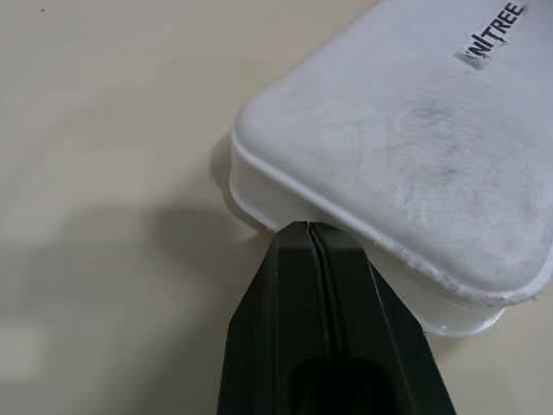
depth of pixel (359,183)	9.4 centimeters.
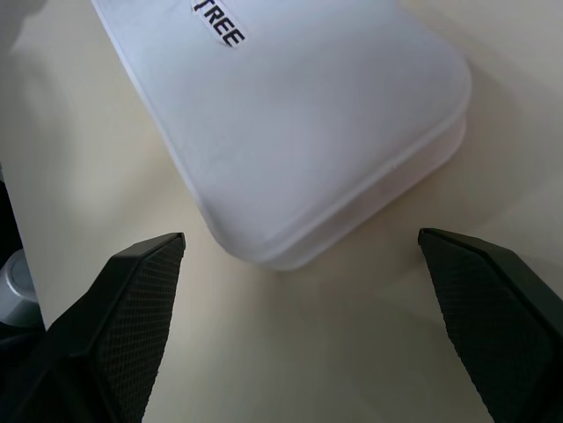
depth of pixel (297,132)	9.7 centimeters.
